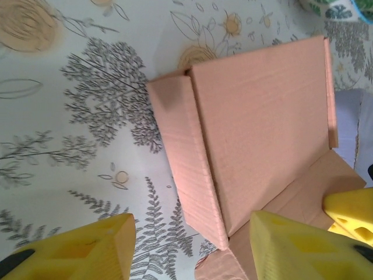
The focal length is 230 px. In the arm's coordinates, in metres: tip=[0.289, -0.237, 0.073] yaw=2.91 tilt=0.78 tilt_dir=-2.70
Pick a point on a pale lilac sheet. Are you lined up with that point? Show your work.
Pale lilac sheet: pixel (352, 128)
Where the gripper would land if it went straight down: (135, 197)
Gap right in the picture ~ 0.254 m
Gap up in the picture ~ 0.044 m
Picture right, in the arm's axes = (cos(yaw), sin(yaw)) = (cos(2.91), sin(2.91)) = (-0.973, 0.230)
Picture up, in the arm's axes = (-sin(yaw), cos(yaw)) = (-0.230, -0.973)
Move = gap right * picture right + gap up * picture up = 0.254 * (-0.973, 0.230) + 0.044 * (-0.230, -0.973) = (-0.257, 0.016) m
Target = tip + move = (0.289, -0.237) + (-0.257, 0.016) = (0.032, -0.221) m
Distance to move = sqrt((-0.257)**2 + 0.016**2) = 0.257 m
Lined up (within 0.02 m)? 0.257 >= 0.02, so no
